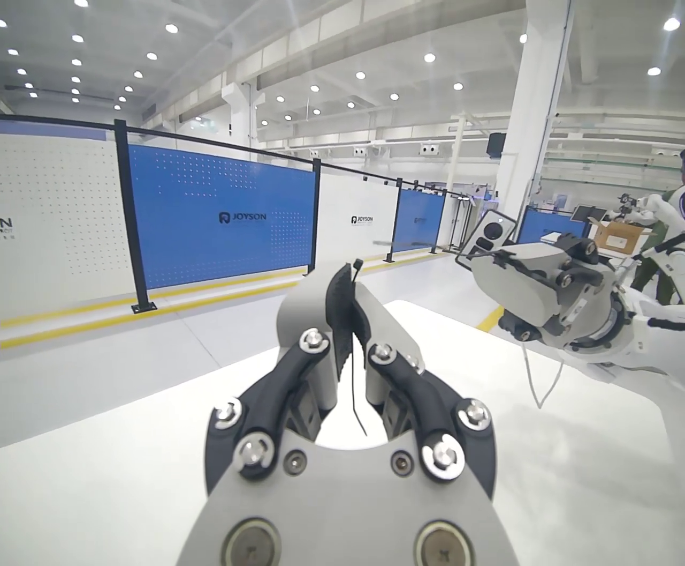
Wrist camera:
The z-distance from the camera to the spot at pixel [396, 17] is 3.88 meters.
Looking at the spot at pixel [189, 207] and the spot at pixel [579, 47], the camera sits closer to the spot at pixel [189, 207].
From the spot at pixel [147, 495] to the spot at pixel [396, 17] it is 5.88 meters.
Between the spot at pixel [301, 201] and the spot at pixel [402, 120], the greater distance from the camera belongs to the spot at pixel [402, 120].
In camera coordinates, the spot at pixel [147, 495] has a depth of 0.23 meters.
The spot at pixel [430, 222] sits 3.90 meters from the camera.
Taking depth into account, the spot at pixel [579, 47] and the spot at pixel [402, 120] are 3.13 meters apart.
